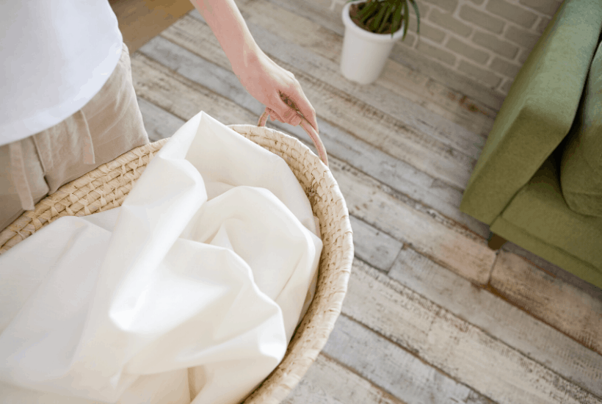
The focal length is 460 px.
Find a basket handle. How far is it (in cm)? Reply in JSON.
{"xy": [307, 129], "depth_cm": 74.8}
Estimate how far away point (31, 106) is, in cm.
55.4
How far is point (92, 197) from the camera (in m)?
0.78
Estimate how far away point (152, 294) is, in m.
0.59
